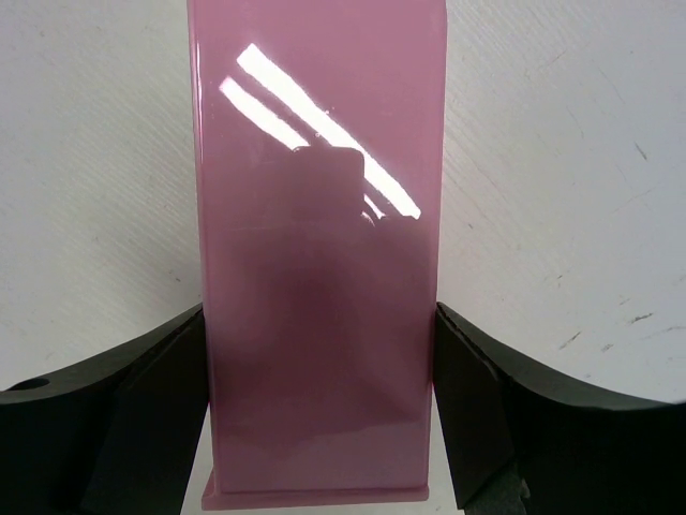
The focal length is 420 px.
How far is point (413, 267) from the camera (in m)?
0.124
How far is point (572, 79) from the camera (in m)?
0.209
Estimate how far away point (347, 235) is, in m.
0.120
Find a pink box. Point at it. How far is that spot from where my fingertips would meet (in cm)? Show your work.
Where the fingertips would meet: at (325, 310), depth ≈ 14.9 cm
Pink box: at (317, 93), depth ≈ 11.2 cm
Forward = object depth - fingertip depth = 11.2 - 14.9 = -3.7 cm
Right of the fingertips ≈ -0.1 cm
Down from the fingertips ≈ -6.2 cm
Distance = √(forward² + right² + down²) = √((-3.7)² + (-0.1)² + (-6.2)²) = 7.2 cm
